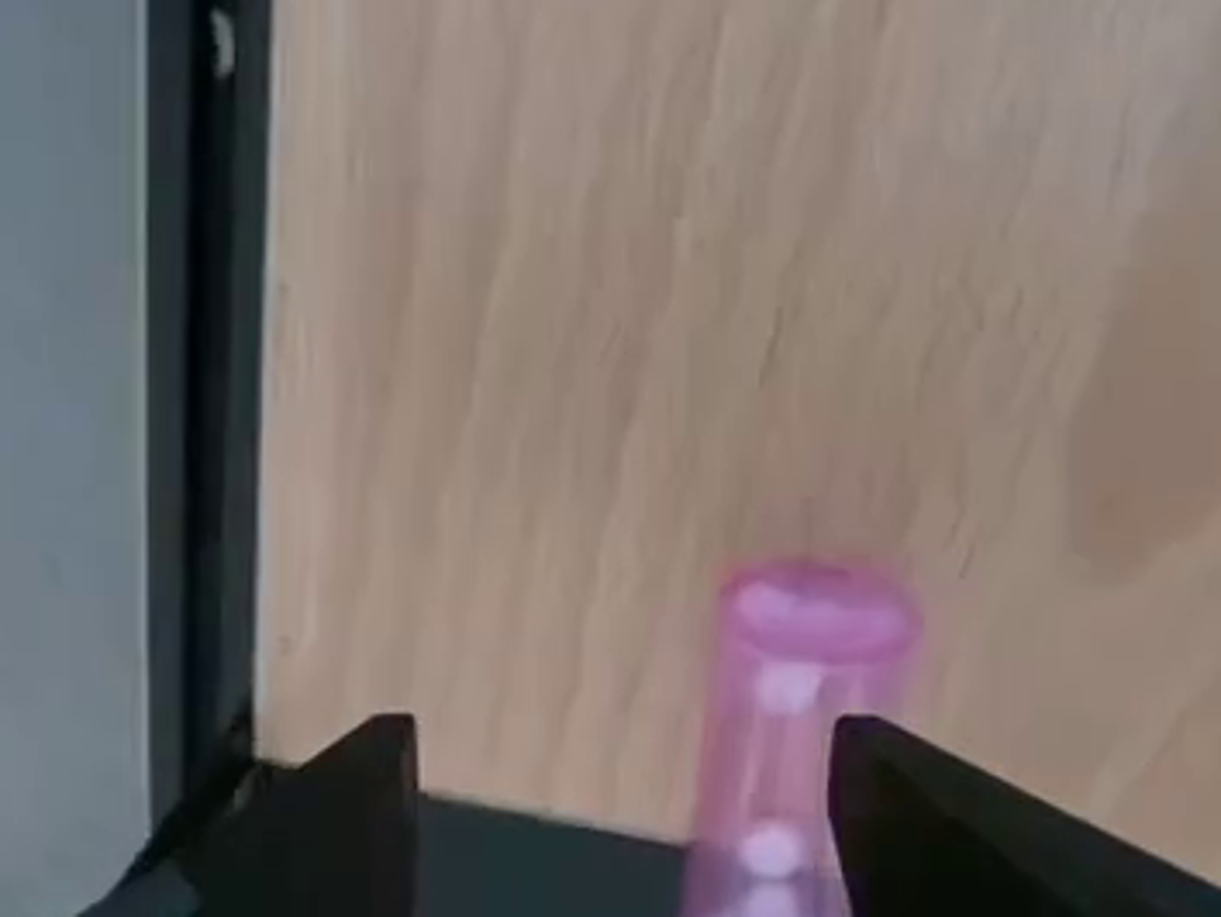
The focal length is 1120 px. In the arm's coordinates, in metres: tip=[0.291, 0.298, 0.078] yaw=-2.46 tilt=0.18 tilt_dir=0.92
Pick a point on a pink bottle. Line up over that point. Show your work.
Pink bottle: pixel (791, 811)
Where the gripper would land: (671, 637)
Offset right in the picture ≈ 0.016 m
Offset up in the picture ≈ -0.022 m
Picture right, in the arm's axes = (cos(yaw), sin(yaw)) = (cos(-2.46), sin(-2.46)) = (-0.777, -0.630)
Picture up, in the arm's axes = (-sin(yaw), cos(yaw)) = (0.630, -0.777)
Move = offset right × picture right + offset up × picture up = 0.016 × (-0.777, -0.630) + (-0.022) × (0.630, -0.777) = (-0.026, 0.007) m
Target = tip + move = (0.291, 0.298) + (-0.026, 0.007) = (0.265, 0.305) m
Length of the move = √((-0.026)² + 0.007²) = 0.027 m
Already lined up (within 0.02 m)? 0.027 ≥ 0.02, so no
